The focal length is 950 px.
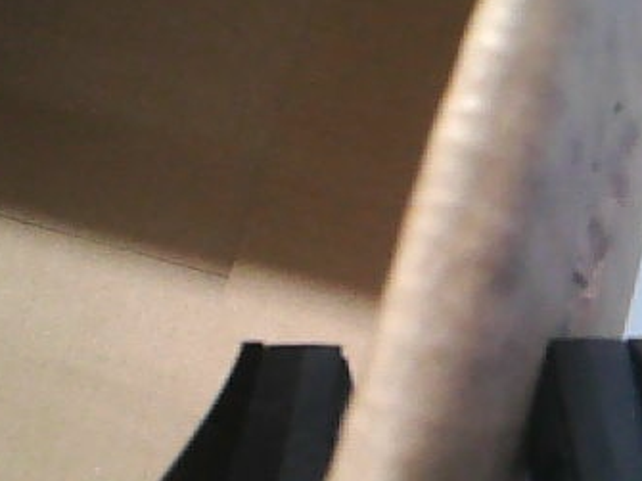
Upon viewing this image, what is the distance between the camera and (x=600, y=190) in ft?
0.41

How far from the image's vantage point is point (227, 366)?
0.34 metres

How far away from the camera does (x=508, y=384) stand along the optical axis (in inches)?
3.64

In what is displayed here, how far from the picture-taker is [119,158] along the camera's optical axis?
38.2 cm

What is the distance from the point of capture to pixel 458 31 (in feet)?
1.09

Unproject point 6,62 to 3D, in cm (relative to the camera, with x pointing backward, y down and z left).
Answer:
(-41.4, -7.6, 13.1)

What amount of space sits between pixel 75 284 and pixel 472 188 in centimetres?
31.0

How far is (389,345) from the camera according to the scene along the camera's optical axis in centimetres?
8.3

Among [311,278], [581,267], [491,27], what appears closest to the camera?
[491,27]

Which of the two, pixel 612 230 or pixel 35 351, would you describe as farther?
pixel 35 351

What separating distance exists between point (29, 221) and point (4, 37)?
0.282 feet

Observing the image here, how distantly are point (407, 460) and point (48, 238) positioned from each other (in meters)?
0.32

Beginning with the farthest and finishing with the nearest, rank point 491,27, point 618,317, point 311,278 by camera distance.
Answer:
point 311,278 > point 618,317 > point 491,27

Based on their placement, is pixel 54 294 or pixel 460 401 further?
pixel 54 294

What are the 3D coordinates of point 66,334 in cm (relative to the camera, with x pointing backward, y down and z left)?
(-37.1, 3.4, 9.3)

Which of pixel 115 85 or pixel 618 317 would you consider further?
pixel 115 85

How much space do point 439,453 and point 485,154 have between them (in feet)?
0.09

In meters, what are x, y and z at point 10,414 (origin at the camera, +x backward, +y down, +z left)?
(-0.368, 0.061, 0.110)

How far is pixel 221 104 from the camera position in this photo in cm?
37.0

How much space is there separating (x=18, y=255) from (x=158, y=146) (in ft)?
0.22

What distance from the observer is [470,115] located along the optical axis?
0.272 ft

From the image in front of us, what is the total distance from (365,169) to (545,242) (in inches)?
9.74

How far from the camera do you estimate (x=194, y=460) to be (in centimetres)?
9.9
